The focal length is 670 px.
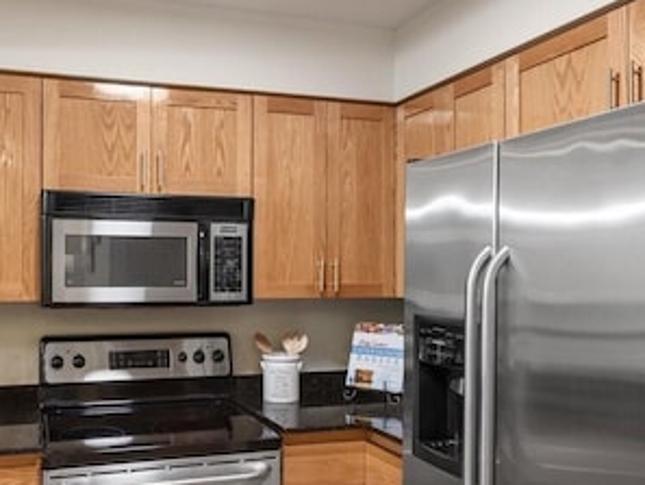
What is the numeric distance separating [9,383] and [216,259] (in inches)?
36.4

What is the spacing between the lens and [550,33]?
2.13 meters

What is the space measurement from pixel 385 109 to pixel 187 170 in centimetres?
88

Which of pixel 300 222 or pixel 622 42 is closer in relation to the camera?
pixel 622 42

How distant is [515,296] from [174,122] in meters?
1.48

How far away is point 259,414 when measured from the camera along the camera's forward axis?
7.69 feet

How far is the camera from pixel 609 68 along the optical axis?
1.95 metres

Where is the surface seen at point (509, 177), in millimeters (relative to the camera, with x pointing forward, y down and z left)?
(1461, -128, -364)

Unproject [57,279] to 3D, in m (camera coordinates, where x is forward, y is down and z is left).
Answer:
(2.16, 0.12, 0.90)

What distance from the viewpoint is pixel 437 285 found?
1.67 meters

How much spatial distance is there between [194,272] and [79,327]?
0.55 m

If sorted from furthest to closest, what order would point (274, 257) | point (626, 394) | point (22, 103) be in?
point (274, 257) > point (22, 103) > point (626, 394)

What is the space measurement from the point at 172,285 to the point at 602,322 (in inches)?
59.4

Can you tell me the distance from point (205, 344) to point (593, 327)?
173 cm

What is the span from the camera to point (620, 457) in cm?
120

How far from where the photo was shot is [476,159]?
5.11 ft

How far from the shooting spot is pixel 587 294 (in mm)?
1262

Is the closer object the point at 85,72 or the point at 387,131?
the point at 85,72

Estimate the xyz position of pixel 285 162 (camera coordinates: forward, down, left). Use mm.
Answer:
(2633, -306, 156)

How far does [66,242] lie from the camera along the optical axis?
2184mm

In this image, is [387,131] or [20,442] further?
[387,131]

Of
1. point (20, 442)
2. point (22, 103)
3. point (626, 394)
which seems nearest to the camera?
point (626, 394)

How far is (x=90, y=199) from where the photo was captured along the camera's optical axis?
87.7 inches
